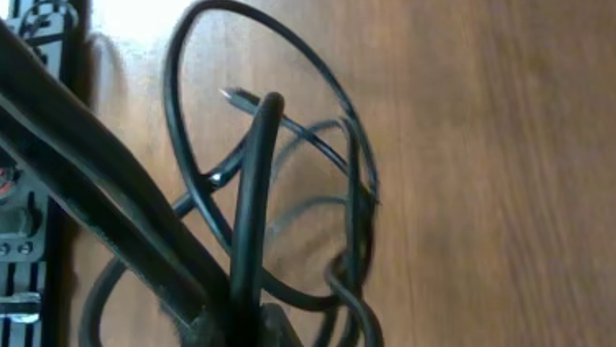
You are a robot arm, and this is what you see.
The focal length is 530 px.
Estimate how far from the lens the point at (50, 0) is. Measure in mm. approximately 409 millimeters
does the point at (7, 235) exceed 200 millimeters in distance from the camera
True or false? true
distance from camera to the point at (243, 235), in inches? approximately 3.9 inches
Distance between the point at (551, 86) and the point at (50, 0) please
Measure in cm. approximately 38.4 centimeters
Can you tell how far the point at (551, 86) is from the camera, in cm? approximately 37.1 centimeters
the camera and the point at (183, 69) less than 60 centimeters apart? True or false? true
